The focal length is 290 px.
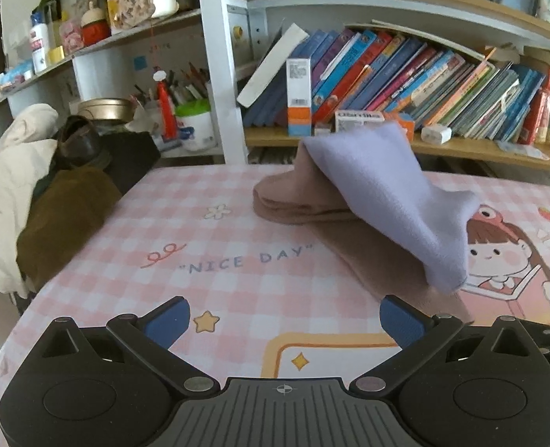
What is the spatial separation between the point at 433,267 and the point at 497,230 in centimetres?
21.6

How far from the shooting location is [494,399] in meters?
0.042

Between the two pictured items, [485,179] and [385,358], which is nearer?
[385,358]

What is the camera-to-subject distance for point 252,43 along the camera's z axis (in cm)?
64.0

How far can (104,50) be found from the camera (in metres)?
0.605

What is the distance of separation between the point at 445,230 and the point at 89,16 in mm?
783

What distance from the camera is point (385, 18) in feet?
1.767

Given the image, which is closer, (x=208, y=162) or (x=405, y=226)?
(x=405, y=226)

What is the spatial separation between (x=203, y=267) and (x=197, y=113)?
376 mm

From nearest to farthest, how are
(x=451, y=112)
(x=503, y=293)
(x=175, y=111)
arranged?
1. (x=503, y=293)
2. (x=451, y=112)
3. (x=175, y=111)

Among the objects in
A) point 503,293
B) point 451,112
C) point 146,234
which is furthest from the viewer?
point 451,112

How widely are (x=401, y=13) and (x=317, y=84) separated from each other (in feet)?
1.045

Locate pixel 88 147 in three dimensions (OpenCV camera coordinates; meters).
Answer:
(-0.341, -0.139, 0.444)

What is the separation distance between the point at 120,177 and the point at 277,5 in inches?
17.88

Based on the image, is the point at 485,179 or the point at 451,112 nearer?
the point at 485,179

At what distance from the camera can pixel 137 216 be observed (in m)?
0.433

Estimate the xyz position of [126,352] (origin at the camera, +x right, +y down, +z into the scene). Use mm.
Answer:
(-43, 37, 71)

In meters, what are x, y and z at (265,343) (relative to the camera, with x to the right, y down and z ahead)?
(-0.008, 0.105, 0.242)

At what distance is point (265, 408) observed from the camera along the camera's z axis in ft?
0.170

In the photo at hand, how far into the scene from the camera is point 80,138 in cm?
42.6

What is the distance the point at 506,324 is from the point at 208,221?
374mm

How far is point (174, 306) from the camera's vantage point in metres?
0.122

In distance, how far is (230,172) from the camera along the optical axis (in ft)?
1.700
